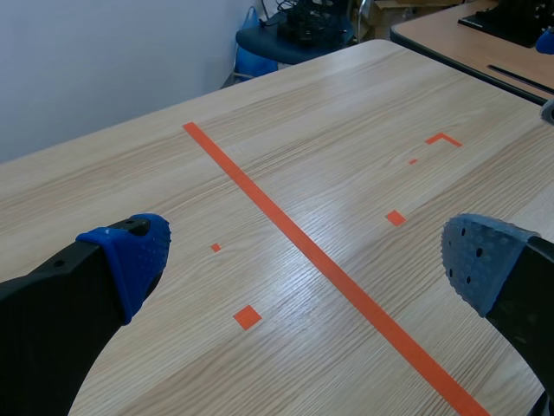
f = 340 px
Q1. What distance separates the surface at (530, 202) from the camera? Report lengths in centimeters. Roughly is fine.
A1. 44

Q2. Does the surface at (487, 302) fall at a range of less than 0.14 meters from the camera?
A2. yes

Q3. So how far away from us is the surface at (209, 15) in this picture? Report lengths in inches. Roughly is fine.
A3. 58

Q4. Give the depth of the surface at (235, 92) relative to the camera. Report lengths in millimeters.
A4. 594

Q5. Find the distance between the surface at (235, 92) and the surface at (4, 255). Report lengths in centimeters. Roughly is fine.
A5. 41

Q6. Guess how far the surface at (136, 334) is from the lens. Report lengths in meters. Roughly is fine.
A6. 0.31

